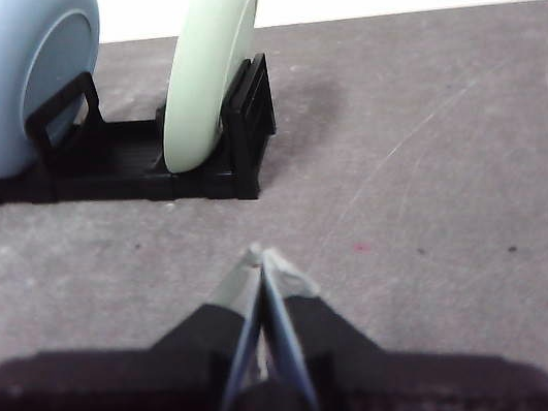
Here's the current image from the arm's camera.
In the wrist camera image, does the gripper need to move up or down to point straight at the light blue plate at <23, 58>? Return JSON. -> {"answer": "up"}
Break down the path from the hand to the sage green plate at <215, 50> into its three gripper-frame parts. [centimetres] Return JSON. Count right and down and forward as positive. -> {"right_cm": -2.9, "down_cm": -3.8, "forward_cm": 18.2}
The light blue plate at <23, 58>: left or right of the hand? Return JSON. -> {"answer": "left"}
What is the forward (approach-axis) distance from the jaw tips to the light blue plate at <23, 58>, in centimetres? Return JSON. -> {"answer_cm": 22.3}
